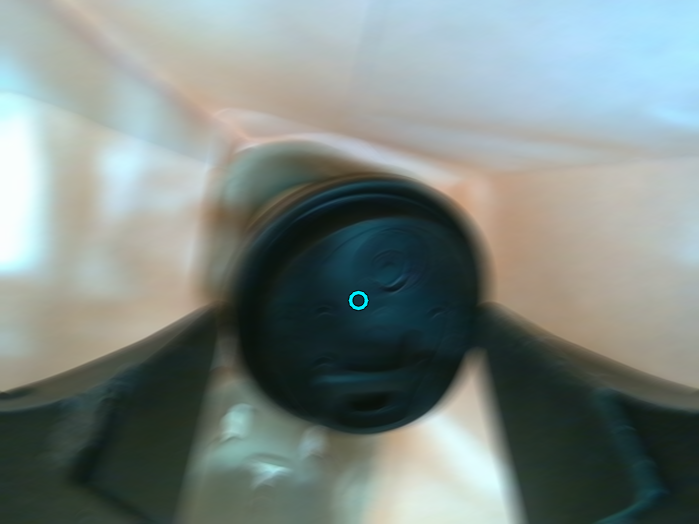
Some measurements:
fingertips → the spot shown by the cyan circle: 20 mm
